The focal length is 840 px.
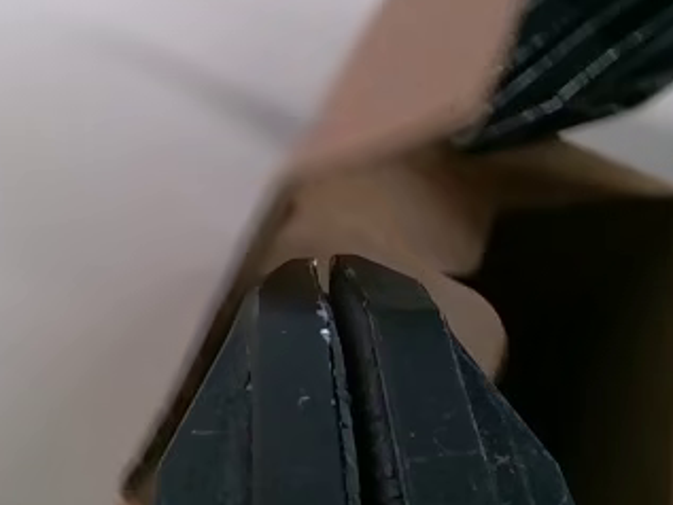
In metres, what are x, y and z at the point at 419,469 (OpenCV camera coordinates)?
(0.006, 0.016, 0.062)

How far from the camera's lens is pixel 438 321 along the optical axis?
2.97 inches

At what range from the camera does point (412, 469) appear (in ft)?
0.204

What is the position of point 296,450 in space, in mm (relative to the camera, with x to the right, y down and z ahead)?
(-3, 15, 64)

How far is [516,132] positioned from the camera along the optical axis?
152 millimetres

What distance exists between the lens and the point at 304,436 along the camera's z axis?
0.065 m

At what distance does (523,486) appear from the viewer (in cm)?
6.4

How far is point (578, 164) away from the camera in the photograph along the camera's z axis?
154 mm

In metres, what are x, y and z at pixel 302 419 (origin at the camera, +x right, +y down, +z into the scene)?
(-0.003, 0.013, 0.066)

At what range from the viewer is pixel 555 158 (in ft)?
0.504

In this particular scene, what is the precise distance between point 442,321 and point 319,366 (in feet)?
0.040

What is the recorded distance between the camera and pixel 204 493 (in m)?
0.063

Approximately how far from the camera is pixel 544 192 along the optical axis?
154mm
